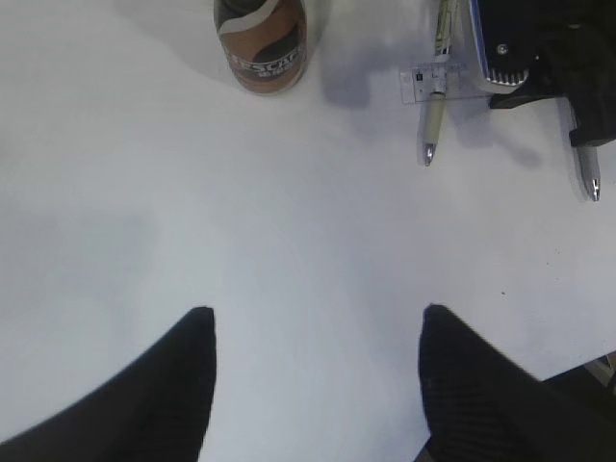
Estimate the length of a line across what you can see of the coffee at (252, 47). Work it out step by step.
Real span ≈ 5.6 cm
Opposite edges: (222, 47), (307, 47)
Apparent span = 307 − 222 = 85 px
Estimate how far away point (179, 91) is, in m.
0.365
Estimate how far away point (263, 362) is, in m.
0.347
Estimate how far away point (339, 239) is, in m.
0.356
